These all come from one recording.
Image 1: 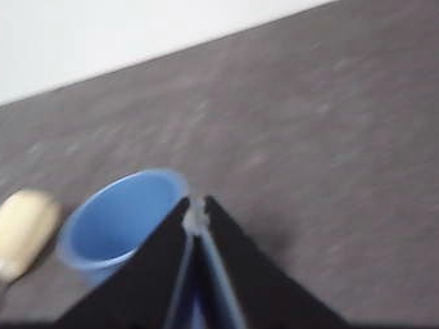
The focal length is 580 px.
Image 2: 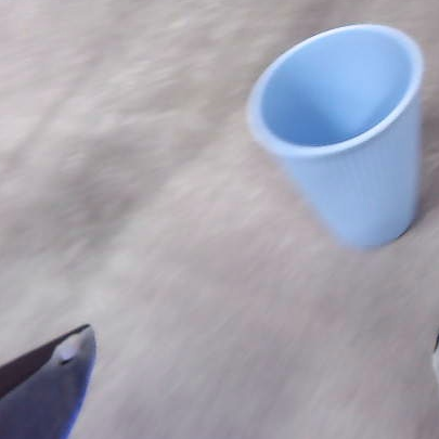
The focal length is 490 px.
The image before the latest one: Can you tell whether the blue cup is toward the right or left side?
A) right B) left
B
